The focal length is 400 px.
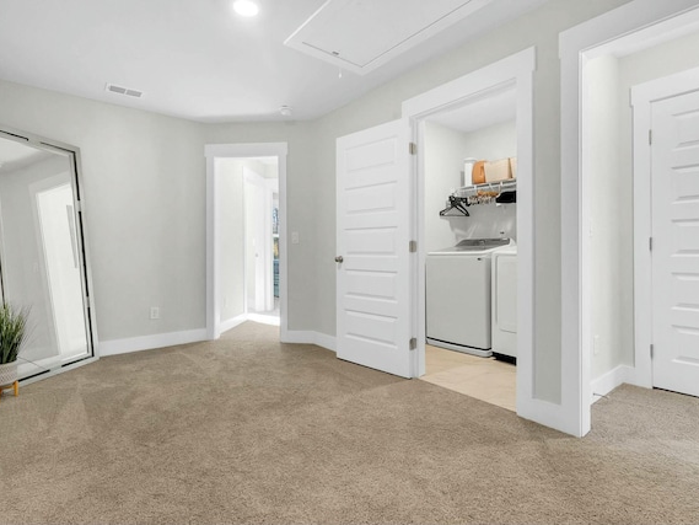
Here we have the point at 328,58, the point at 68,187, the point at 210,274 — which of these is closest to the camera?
the point at 328,58

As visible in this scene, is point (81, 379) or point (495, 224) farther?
point (495, 224)

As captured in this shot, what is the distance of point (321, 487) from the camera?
1.62 meters

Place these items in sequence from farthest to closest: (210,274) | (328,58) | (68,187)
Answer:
1. (210,274)
2. (68,187)
3. (328,58)

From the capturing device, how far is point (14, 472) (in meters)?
1.69

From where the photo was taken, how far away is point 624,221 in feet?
9.68

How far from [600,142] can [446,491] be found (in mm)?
2476

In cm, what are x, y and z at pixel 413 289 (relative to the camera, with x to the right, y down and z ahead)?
(49, 21, 308)

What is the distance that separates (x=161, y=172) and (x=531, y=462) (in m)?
3.96

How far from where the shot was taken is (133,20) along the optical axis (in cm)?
236

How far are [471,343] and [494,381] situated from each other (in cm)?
84

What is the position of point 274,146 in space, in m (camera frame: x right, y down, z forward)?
(-0.80, -1.23, 4.27)

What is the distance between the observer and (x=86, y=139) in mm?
3582

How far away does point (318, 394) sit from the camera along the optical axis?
107 inches

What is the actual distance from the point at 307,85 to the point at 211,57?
81 cm

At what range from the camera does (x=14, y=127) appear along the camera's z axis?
3.11 meters

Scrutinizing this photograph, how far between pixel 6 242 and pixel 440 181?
4.08m

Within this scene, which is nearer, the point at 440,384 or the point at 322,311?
the point at 440,384

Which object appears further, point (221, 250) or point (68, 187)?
point (221, 250)

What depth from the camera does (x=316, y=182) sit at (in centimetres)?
422

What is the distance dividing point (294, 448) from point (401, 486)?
1.86 feet

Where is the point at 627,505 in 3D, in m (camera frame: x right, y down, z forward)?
(1.03, 0.90, 1.51)

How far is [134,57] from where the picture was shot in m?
2.81
